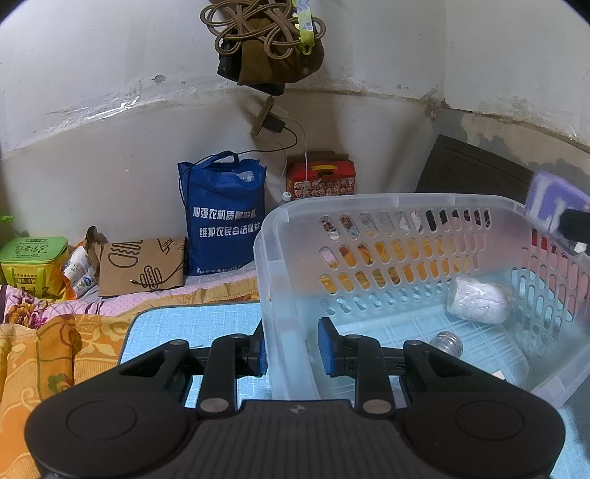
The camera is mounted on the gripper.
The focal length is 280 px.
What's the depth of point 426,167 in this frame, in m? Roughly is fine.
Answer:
1.12 m.
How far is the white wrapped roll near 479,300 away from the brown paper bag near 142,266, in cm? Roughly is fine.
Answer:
Roughly 88 cm.
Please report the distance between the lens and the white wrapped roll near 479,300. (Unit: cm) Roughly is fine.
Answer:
Its depth is about 23 cm.
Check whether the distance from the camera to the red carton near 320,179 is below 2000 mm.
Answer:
Yep
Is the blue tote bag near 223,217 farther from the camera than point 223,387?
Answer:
Yep
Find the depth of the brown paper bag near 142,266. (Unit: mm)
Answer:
The camera is 797 mm from the brown paper bag near 142,266.
